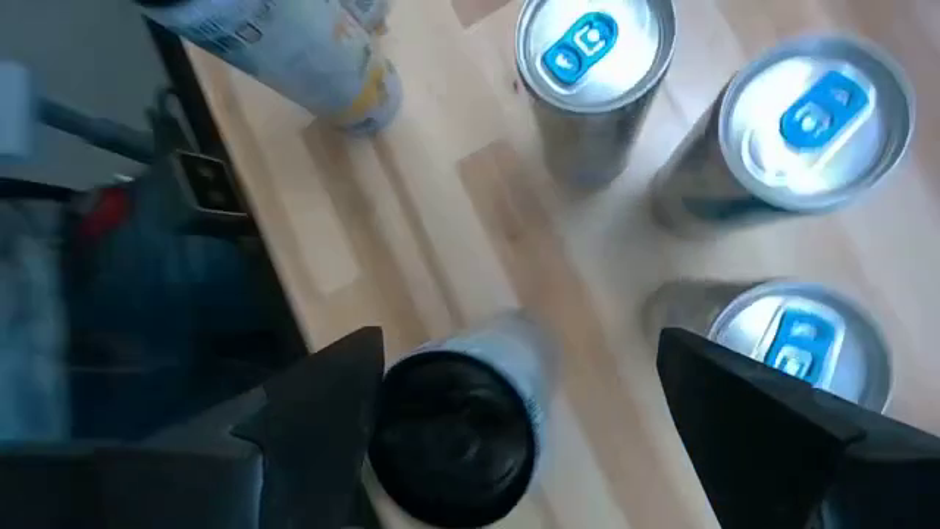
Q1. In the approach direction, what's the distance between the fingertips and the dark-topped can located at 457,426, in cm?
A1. Around 1.5 cm

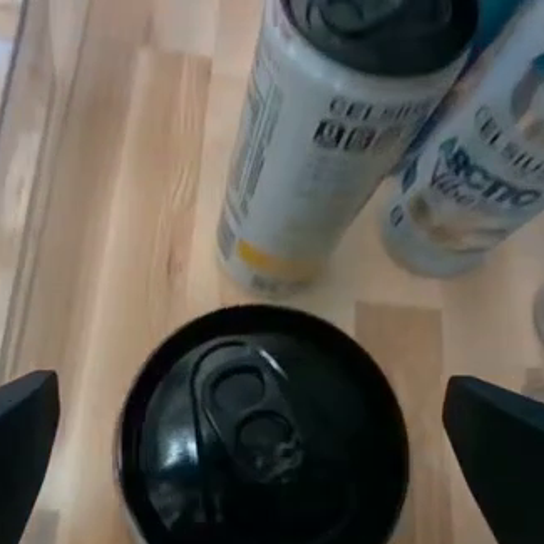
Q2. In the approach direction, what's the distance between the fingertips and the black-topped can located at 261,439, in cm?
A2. Around 0.6 cm

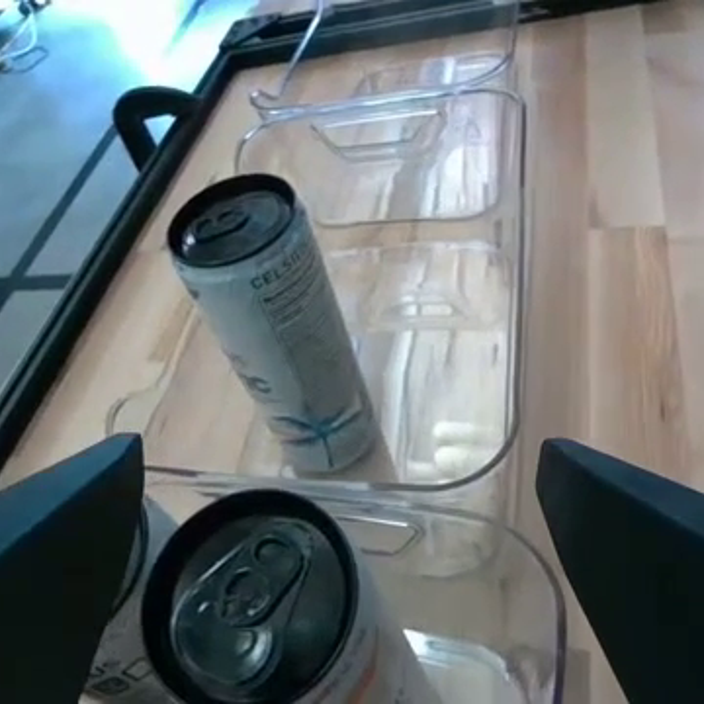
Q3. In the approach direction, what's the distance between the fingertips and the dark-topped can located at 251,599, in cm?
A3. Around 2.7 cm

